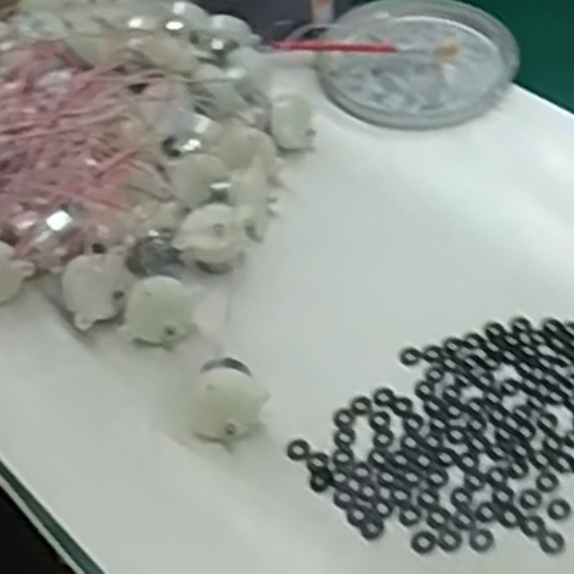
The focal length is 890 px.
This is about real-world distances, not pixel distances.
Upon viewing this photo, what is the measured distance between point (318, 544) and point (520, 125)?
298 millimetres

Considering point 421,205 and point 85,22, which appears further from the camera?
point 85,22

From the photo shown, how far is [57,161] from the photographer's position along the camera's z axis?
483mm

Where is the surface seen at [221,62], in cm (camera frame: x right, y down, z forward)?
(-4.0, -14.1, 56.5)

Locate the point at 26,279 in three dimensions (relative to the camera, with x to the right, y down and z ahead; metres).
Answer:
(-0.134, -0.004, 0.482)

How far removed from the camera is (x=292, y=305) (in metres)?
0.472

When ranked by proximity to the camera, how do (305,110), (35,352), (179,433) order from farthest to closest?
(305,110) → (35,352) → (179,433)

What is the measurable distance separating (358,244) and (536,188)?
0.363ft

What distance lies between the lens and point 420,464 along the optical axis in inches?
15.72

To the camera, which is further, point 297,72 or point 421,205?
point 297,72

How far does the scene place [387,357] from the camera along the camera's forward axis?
0.441 metres

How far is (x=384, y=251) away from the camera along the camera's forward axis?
50.2 cm

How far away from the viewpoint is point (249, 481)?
40.3 centimetres

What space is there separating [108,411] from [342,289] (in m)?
0.135

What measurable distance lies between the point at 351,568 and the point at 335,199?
22.8 cm

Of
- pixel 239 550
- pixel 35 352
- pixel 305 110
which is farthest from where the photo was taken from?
pixel 305 110

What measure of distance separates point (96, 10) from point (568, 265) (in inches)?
13.48

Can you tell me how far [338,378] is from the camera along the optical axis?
433 millimetres

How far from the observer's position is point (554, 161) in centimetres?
52.2

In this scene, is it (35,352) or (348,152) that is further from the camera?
(348,152)

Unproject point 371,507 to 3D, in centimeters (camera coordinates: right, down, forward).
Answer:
(3.7, 9.6, 38.8)

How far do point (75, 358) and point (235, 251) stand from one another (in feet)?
0.315

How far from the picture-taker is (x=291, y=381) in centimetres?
43.5
